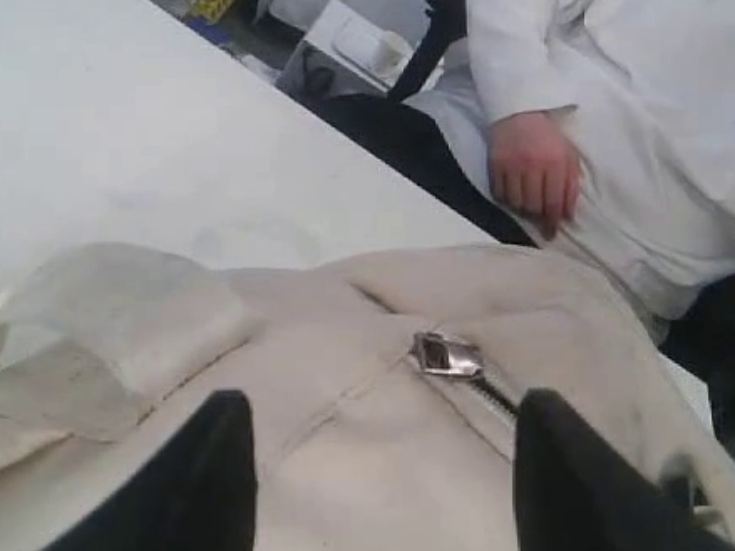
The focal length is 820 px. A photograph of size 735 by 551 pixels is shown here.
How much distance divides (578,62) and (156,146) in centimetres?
54.6

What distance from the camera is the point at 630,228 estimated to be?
87.6 centimetres

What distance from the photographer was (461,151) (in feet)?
2.942

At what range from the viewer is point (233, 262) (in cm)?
47.5

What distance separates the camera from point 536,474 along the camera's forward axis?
10.5 cm

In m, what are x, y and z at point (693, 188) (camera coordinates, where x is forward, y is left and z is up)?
(0.858, -0.341, 0.091)

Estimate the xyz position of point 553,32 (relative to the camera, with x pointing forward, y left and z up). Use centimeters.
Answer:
(91.5, -20.9, 27.3)

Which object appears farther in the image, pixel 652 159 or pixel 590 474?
pixel 652 159

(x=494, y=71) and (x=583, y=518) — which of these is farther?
(x=494, y=71)

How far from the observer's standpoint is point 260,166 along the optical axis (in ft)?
1.782

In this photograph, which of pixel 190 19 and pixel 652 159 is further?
pixel 190 19

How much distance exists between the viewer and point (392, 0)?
1.773 m

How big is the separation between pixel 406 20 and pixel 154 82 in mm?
1345

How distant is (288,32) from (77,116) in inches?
53.68

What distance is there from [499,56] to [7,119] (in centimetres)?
54.1

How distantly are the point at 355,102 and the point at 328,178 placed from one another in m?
0.364

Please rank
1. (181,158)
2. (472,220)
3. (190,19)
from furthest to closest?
(190,19) → (472,220) → (181,158)

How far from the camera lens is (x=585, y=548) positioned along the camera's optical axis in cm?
8.7

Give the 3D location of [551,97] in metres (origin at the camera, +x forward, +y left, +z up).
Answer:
(0.834, -0.188, 0.182)

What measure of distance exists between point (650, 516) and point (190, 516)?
0.046m

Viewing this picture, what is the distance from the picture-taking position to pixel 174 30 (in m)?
0.591

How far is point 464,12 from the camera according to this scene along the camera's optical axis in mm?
934

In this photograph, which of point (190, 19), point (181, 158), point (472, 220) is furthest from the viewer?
point (190, 19)
